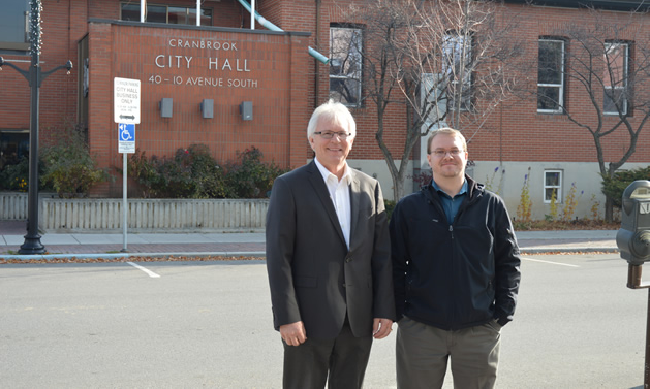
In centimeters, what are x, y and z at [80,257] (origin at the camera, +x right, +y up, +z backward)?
(-447, -115, -1320)

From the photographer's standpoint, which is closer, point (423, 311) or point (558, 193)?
point (423, 311)

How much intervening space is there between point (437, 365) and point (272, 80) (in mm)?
15916

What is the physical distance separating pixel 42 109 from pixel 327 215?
19553 mm

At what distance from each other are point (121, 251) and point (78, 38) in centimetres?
996

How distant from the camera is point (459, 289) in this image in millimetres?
3679

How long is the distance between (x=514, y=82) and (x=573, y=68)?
138 inches

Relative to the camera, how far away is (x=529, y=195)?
22.2 metres

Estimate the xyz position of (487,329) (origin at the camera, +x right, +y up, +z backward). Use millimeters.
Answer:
(843, -703, -3755)

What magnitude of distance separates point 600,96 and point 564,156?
2095 mm

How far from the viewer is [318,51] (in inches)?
798

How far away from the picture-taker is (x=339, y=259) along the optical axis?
11.9ft

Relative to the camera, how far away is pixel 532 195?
2215 cm

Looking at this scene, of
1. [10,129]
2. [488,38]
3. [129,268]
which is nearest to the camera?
[129,268]

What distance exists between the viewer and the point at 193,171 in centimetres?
1793

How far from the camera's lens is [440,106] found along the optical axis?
1995cm

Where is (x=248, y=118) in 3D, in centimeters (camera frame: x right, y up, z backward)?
(-196, 196, -1851)

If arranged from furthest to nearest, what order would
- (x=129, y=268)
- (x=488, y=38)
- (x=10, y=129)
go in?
(x=10, y=129), (x=488, y=38), (x=129, y=268)

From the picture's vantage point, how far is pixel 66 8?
2126 centimetres

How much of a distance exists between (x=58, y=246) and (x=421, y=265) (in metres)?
12.3

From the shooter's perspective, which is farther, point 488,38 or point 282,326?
point 488,38

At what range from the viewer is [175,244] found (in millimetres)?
15358

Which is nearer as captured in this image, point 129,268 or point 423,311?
point 423,311
